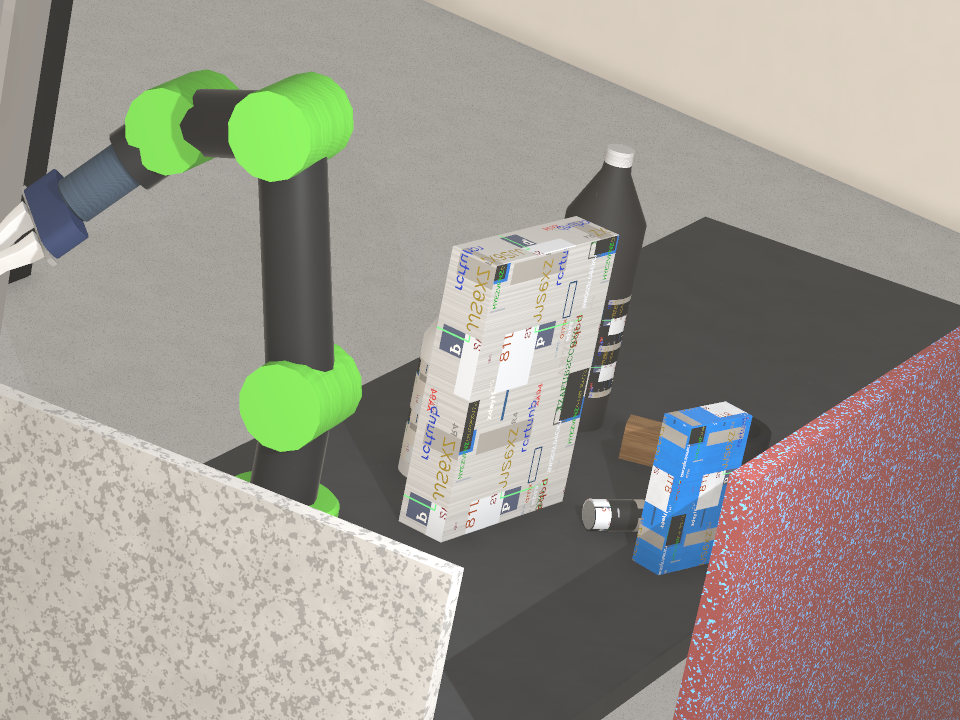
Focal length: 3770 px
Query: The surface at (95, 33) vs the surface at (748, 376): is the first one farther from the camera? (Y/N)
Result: Y
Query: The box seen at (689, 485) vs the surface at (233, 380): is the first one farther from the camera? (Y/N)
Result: N
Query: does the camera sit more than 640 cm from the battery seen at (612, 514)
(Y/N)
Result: N
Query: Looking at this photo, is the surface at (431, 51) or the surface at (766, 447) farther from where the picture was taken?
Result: The surface at (431, 51)
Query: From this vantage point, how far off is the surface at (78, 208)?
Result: 372 cm
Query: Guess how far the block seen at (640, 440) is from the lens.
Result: 402 cm
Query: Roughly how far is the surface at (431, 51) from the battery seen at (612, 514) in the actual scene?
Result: 386 cm
